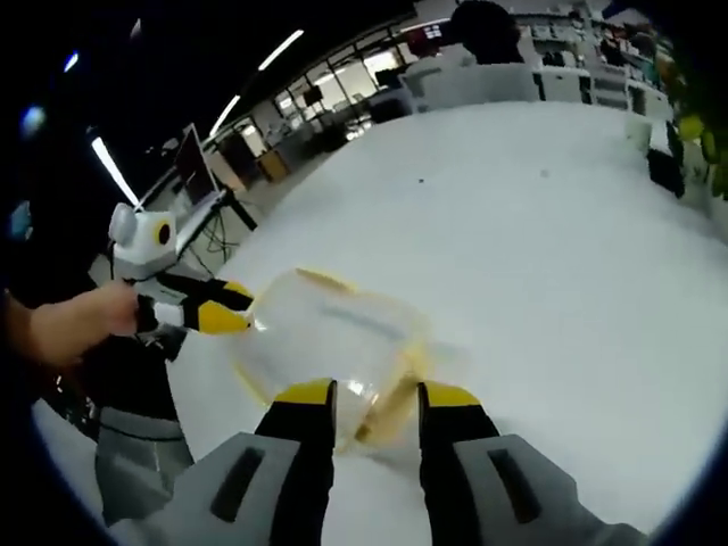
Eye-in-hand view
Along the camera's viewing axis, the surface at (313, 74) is 3913 mm out.
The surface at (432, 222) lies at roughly 305 mm from the camera.
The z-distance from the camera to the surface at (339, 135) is 4354 mm.
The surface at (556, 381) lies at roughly 126 mm from the camera.
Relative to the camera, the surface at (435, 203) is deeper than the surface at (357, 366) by 117 mm.
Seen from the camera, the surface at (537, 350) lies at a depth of 149 mm.
